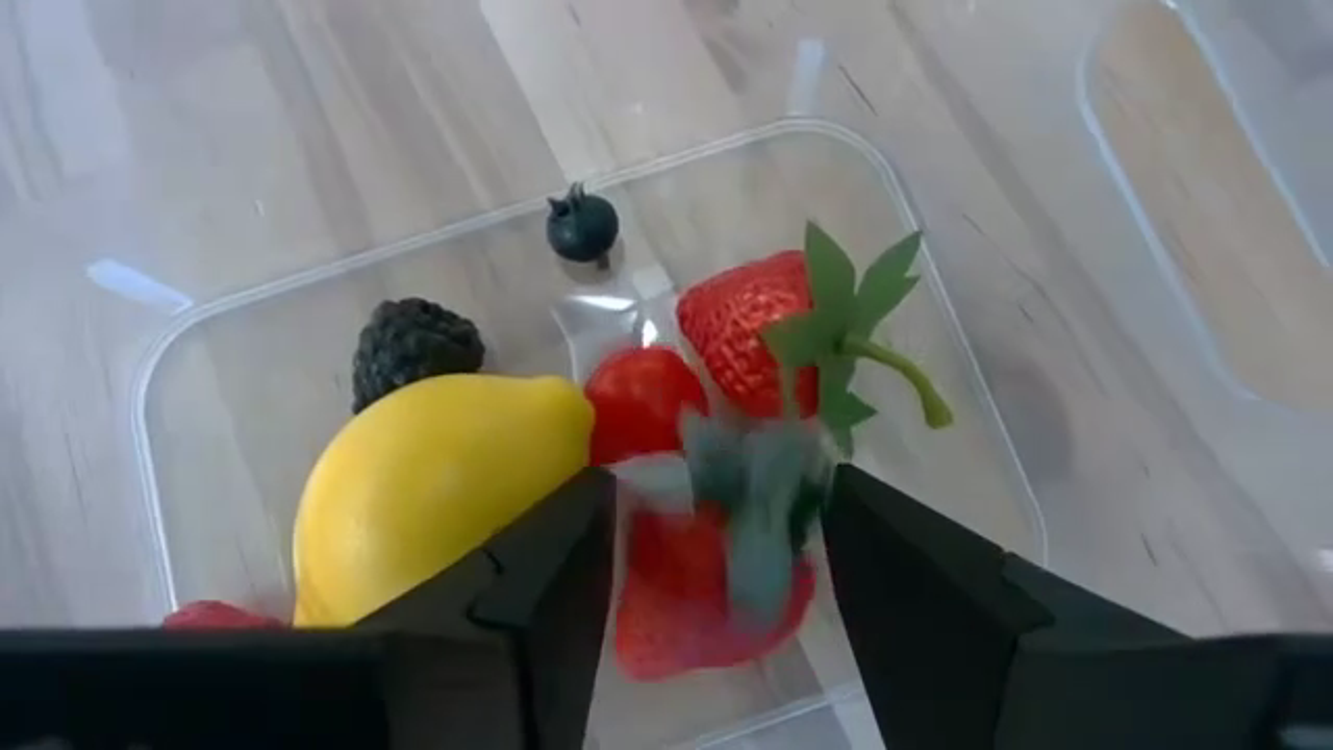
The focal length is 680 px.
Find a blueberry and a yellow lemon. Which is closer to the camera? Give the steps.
Blueberry: at (580, 226), depth ≈ 13.1 cm
Yellow lemon: at (428, 501), depth ≈ 9.6 cm
Compare the depths: 9.6 < 13.1
Closer to the camera: yellow lemon
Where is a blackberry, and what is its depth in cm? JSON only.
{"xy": [413, 342], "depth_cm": 11.9}
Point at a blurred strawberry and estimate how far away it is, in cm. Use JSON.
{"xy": [717, 594], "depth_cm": 10.3}
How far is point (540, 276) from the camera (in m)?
0.14
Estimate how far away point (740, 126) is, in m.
0.15
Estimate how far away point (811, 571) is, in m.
0.11
